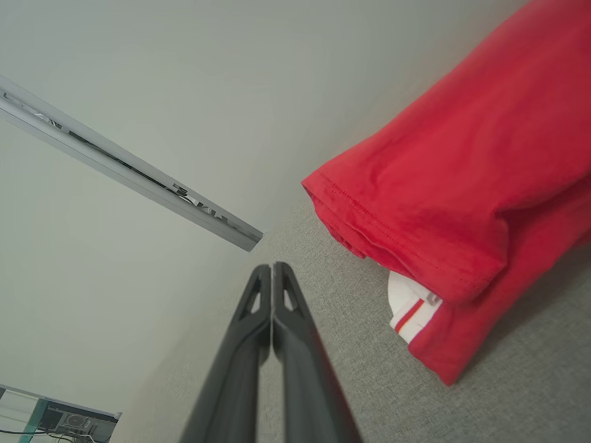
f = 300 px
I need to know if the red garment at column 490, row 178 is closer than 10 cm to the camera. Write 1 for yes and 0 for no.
0

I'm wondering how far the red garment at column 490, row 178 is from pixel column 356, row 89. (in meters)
about 0.588 m

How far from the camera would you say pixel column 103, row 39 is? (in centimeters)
about 55.2 cm

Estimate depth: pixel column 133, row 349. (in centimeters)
about 94.4 cm

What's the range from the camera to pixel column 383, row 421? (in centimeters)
about 17.8 cm

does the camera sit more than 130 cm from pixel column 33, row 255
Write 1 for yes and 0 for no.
0

